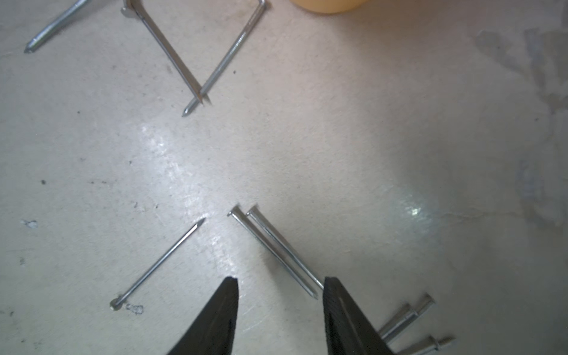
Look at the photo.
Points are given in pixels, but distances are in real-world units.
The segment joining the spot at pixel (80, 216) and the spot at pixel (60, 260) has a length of 1.2 in.
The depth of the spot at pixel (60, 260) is 5.1 in.
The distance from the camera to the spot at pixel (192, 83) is 4.7 in.
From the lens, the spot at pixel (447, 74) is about 4.8 in away.
